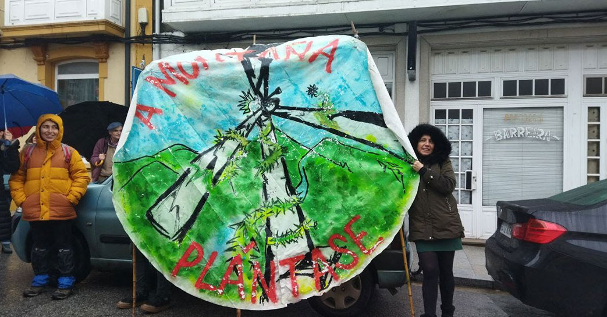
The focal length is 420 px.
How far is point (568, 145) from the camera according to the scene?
7.62 m

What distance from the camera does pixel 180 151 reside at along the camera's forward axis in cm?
365

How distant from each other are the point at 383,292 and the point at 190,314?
7.00 feet

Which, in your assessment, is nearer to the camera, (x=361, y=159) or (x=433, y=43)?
(x=361, y=159)

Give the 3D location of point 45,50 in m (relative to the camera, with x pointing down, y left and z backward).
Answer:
(-2.58, 6.15, -9.97)

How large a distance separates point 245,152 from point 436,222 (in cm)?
173

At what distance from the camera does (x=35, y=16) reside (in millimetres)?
9619

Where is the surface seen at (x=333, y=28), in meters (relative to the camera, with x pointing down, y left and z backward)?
(-2.63, -0.61, -8.43)

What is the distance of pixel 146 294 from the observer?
4.18 m

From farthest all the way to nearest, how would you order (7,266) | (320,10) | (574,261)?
(320,10), (7,266), (574,261)

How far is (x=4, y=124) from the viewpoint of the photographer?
4891mm

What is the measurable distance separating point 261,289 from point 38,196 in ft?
9.16

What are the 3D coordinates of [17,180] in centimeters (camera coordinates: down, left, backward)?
(24, 314, -458)

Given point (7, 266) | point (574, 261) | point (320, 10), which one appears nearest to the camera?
point (574, 261)

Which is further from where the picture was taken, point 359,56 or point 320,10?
point 320,10

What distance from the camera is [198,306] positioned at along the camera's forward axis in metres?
4.31

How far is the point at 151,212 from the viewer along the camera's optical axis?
3594mm

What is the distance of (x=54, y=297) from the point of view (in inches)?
176

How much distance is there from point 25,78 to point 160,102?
853 centimetres

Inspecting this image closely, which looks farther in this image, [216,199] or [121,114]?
[121,114]

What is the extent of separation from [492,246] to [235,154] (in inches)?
106

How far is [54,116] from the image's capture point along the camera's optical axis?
461 cm

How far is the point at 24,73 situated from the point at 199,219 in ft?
30.4
